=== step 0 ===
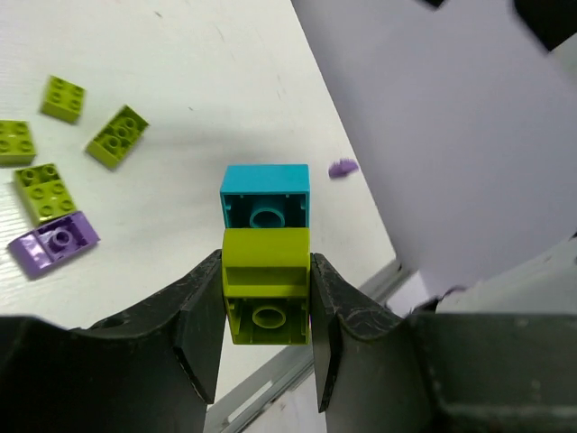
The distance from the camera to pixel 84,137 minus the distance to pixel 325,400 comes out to 268 millimetres.
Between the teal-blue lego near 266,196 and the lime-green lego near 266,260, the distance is 24 millimetres.
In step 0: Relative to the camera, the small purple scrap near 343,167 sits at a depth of 671 millimetres.
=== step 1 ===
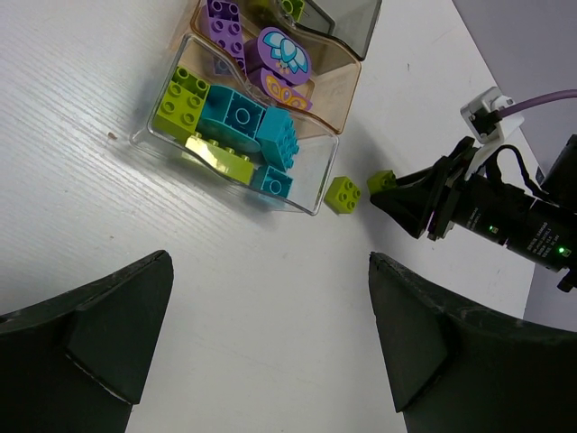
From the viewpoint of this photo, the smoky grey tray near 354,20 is 383 millimetres away.
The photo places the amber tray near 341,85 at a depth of 356 millimetres.
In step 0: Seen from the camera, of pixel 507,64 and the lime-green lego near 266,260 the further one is pixel 507,64.
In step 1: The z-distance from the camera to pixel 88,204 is 269 millimetres.
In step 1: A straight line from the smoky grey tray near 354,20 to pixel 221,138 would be 213 millimetres long.
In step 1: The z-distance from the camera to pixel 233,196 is 341 millimetres.
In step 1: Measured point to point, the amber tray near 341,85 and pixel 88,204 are 257 millimetres apart.
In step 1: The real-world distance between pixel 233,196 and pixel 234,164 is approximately 47 millimetres.
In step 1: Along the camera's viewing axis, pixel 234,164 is 301 millimetres out.
